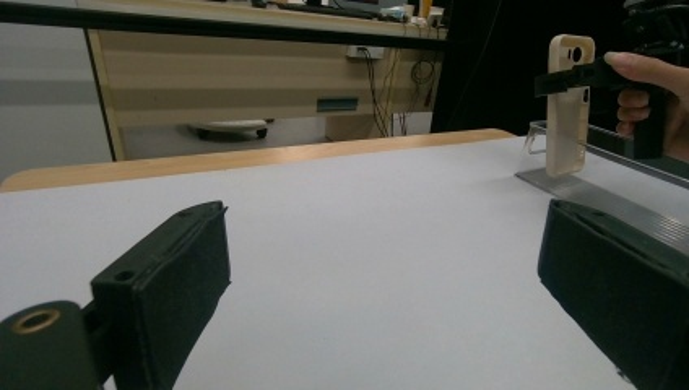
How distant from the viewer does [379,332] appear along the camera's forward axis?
0.222 meters

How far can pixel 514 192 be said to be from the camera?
43.2cm

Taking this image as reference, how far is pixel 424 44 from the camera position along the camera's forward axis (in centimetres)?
131.2

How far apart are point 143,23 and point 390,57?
1.047 m

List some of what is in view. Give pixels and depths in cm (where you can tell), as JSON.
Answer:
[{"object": "case", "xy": [571, 106], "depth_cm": 42.9}, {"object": "clear strip", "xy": [593, 199]}]

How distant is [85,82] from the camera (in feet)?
3.666

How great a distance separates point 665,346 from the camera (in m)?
0.060

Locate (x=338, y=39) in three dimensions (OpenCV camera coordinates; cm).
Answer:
(-2.1, -50.4, 114.2)

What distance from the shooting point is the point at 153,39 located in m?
1.169

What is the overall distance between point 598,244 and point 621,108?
41.1 cm

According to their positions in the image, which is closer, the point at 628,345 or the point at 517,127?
the point at 628,345

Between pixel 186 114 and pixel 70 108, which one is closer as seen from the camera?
pixel 70 108

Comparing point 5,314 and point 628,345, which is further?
point 5,314

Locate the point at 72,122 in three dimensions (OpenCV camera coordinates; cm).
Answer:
(-89.8, -23.9, 115.1)

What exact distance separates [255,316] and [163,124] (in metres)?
1.318

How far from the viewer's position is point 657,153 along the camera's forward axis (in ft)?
1.235

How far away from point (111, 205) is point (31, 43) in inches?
42.80

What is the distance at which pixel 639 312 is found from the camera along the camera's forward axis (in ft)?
0.212
